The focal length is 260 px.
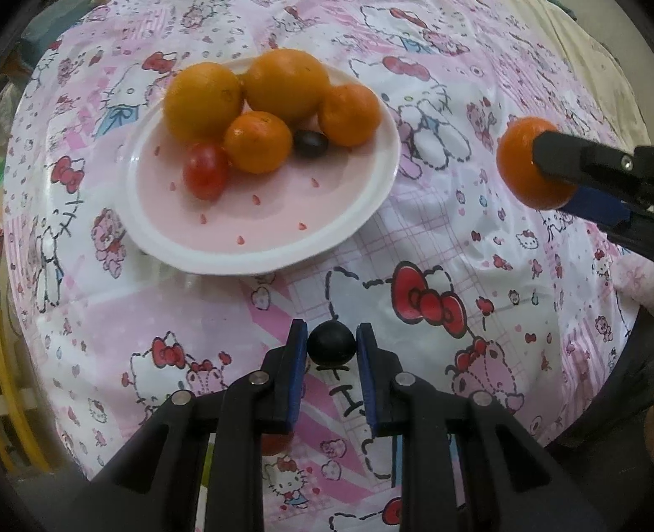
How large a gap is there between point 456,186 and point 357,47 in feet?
0.58

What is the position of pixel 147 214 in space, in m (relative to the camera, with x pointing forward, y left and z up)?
(0.129, 0.111, 0.031)

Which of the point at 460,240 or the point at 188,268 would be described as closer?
the point at 188,268

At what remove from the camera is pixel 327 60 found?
0.18 meters

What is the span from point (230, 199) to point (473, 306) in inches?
6.76

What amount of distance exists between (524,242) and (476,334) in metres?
0.08

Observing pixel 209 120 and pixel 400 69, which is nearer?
pixel 209 120

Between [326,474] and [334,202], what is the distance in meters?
0.16

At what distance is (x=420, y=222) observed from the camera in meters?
0.16

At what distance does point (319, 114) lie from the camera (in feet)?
0.50

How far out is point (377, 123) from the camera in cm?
14.7

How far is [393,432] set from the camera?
0.207 ft

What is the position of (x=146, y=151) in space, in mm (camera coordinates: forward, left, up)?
(143, 134, 85)

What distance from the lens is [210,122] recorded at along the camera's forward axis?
5.37 inches

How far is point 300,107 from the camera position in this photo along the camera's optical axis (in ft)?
0.48

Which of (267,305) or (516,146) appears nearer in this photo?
(516,146)

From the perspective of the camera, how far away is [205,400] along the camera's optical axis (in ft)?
0.23

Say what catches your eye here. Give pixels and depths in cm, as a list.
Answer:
- cherry tomato (205, 171): 13.4 cm
- dark grape (310, 142): 15.7 cm
- red fruit (275, 443): 10.6 cm
- pink cartoon tablecloth (475, 264): 15.3 cm
- white plate (362, 214): 13.3 cm
